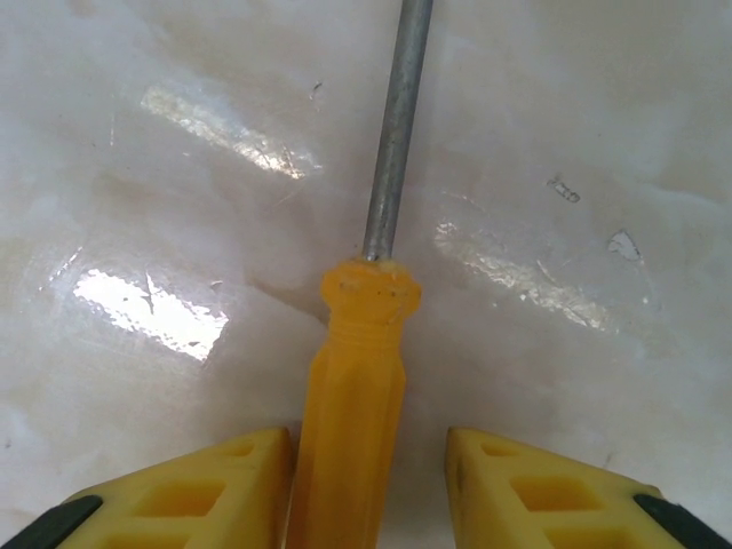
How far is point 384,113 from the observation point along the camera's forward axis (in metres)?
0.083

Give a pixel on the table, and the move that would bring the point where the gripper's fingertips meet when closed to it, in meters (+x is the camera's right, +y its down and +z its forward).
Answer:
(595, 172), offset (0.044, -0.056, -0.007)

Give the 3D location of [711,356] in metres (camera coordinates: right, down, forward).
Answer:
(0.072, 0.016, 0.093)

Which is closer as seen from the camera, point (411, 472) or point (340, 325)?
point (340, 325)

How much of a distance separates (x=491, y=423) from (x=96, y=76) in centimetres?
10.3

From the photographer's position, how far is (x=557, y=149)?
0.280 ft

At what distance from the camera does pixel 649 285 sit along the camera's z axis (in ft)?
0.295

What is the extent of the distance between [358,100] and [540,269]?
48 mm

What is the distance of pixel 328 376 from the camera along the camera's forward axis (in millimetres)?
77

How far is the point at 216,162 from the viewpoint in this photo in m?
0.085

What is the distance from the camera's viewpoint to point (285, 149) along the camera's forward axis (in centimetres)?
8.5

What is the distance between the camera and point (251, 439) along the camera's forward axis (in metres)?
0.083

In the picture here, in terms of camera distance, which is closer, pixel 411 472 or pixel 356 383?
pixel 356 383

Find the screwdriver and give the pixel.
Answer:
(350,390)

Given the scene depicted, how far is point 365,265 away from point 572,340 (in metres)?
0.047

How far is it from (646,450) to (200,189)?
0.352 ft

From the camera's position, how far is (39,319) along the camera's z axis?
8.9 cm

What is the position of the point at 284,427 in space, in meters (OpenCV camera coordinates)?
(-0.016, 0.029, 0.089)
